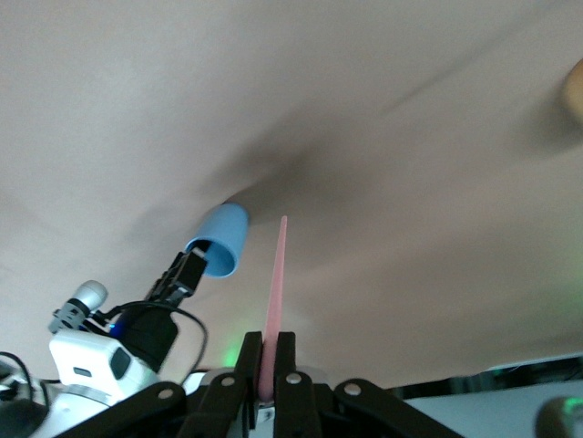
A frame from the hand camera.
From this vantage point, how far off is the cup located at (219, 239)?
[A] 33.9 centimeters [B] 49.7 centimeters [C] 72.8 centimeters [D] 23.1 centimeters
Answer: [B]
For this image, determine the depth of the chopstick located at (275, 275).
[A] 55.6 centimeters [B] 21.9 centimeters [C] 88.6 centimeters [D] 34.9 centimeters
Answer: [B]
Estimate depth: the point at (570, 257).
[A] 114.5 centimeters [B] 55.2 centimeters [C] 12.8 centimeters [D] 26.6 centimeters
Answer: [B]
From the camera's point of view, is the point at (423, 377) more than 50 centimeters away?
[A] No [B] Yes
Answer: [B]
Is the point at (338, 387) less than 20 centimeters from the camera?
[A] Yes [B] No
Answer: [A]
